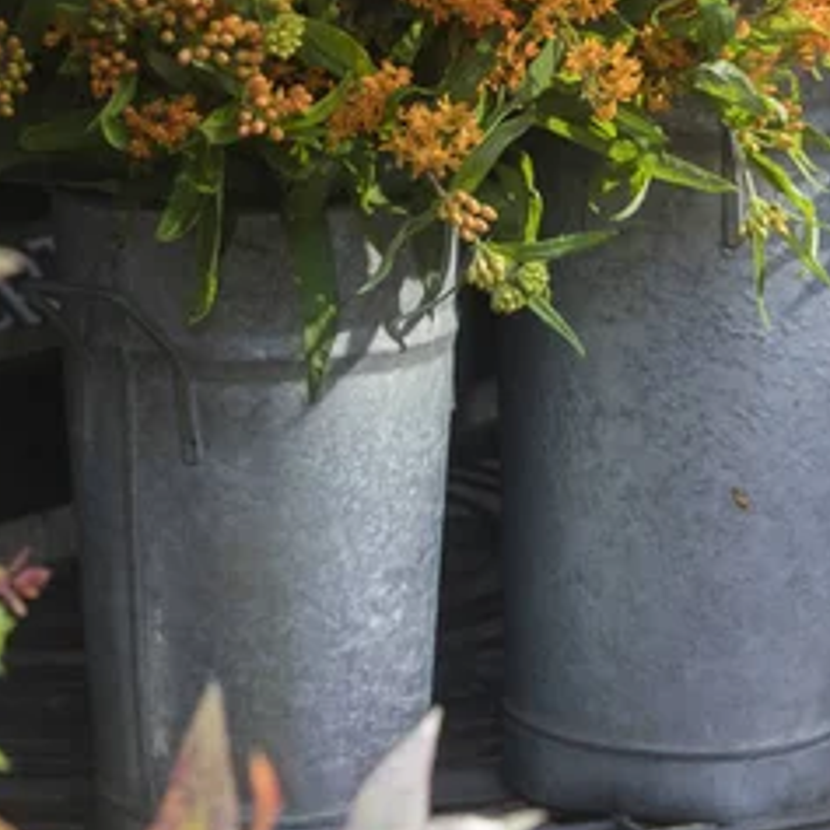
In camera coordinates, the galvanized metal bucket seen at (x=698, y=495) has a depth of 85.0 inches.
